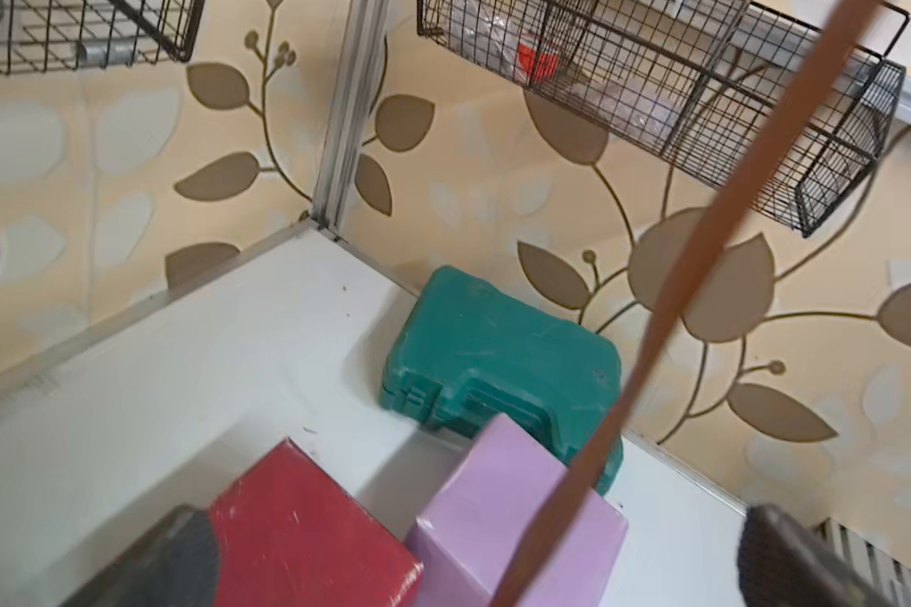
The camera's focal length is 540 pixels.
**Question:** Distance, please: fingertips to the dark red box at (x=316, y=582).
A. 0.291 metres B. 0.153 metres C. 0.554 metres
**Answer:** A

